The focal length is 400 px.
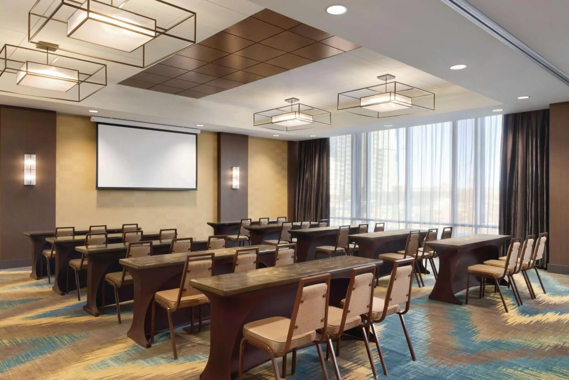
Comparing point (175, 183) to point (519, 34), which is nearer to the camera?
point (519, 34)

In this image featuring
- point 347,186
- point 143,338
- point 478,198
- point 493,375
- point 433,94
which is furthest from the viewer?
point 347,186

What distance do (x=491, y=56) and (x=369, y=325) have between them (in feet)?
11.1

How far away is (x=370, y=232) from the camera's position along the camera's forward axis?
6.59 m

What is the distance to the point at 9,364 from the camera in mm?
3270

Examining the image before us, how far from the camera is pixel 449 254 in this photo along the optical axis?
17.1ft

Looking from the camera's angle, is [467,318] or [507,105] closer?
[467,318]

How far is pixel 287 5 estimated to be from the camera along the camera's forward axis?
337cm

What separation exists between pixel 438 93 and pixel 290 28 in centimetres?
421

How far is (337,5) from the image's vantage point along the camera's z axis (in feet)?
11.0

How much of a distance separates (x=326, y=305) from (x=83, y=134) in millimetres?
7840

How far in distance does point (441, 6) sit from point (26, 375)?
4457 millimetres

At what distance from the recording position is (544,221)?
746 centimetres

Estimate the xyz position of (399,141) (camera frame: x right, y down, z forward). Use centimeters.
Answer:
(289, -122, 1004)

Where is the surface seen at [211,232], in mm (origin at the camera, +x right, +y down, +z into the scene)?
(-1981, 1155, 10867)

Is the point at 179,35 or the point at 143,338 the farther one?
the point at 179,35

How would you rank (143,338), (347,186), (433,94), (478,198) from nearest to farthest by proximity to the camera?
1. (143,338)
2. (433,94)
3. (478,198)
4. (347,186)

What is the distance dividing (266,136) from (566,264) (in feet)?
25.2

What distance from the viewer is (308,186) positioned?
12.0 metres

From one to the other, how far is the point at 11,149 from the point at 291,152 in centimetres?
734

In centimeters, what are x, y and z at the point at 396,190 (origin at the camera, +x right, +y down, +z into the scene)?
(282, 2, 1006)

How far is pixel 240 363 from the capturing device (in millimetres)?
2746

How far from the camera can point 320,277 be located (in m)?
2.56
